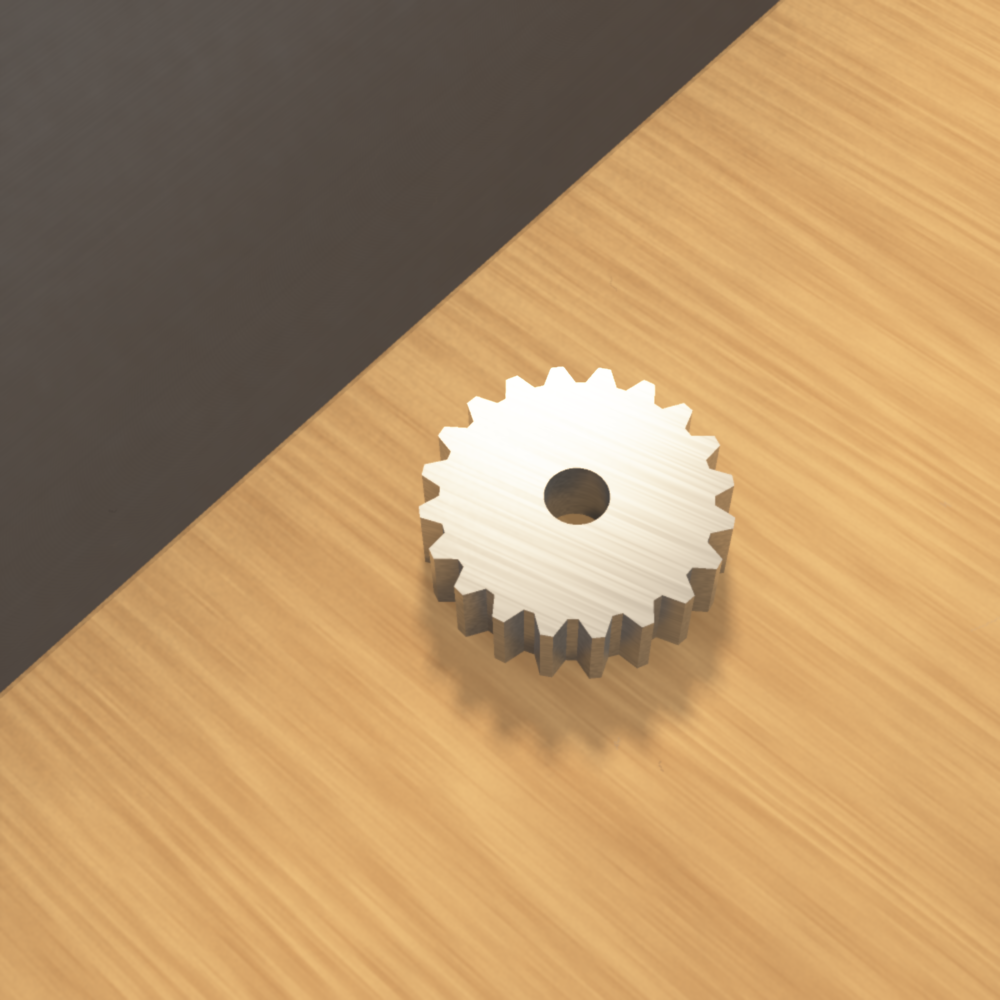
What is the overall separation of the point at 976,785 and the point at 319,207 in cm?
35.7

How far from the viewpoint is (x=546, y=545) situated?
28.1 centimetres

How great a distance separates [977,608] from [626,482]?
0.066m

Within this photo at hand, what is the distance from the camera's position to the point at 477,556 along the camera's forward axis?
28.0 centimetres

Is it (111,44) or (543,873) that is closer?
(543,873)

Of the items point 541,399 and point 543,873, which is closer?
point 543,873

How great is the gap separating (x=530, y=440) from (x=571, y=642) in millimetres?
37

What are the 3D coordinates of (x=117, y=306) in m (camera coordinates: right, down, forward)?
(-0.119, -0.060, 0.512)

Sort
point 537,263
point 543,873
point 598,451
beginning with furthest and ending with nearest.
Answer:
point 537,263
point 598,451
point 543,873

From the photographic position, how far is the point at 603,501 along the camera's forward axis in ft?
0.963

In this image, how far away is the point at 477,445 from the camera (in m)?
0.292

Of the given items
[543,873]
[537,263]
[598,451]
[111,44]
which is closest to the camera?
[543,873]

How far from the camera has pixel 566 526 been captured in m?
0.283

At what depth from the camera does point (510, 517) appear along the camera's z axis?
0.931 ft

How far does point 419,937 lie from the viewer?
263 mm

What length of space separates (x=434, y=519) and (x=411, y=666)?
26mm

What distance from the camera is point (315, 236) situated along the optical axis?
57.6cm

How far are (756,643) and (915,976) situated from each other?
62 millimetres

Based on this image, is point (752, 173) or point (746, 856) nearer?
point (746, 856)

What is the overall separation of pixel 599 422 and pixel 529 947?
9.2cm

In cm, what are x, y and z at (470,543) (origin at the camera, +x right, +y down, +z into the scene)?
(-0.5, 0.7, 28.1)

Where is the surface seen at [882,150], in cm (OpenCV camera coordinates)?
(8.1, -7.4, 34.7)

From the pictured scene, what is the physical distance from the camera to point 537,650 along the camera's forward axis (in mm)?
282
